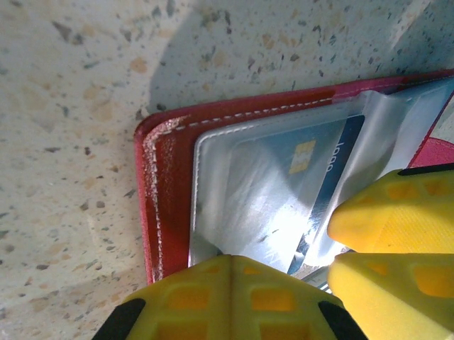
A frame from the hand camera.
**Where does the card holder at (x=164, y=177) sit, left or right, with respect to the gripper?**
left

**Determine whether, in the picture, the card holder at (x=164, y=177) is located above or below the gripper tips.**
above

